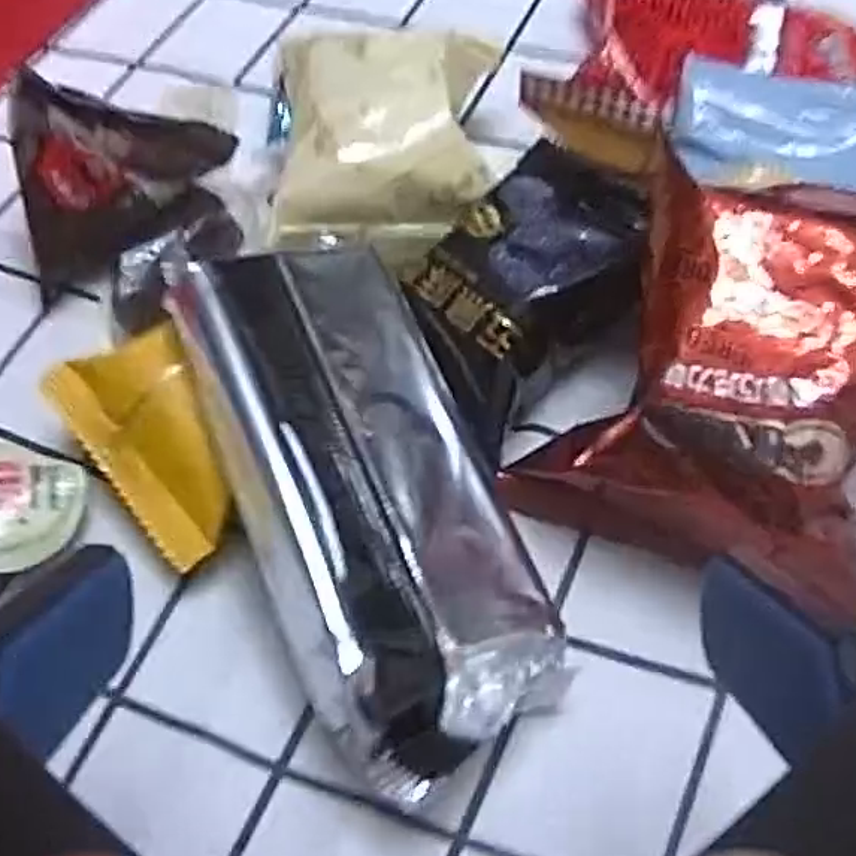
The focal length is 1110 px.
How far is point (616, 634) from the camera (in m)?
0.23
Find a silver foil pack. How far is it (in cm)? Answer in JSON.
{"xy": [417, 617], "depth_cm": 19.7}
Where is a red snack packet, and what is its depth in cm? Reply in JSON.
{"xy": [791, 306], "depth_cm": 21.1}
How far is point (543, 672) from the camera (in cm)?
20.6
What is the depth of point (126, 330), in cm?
28.4
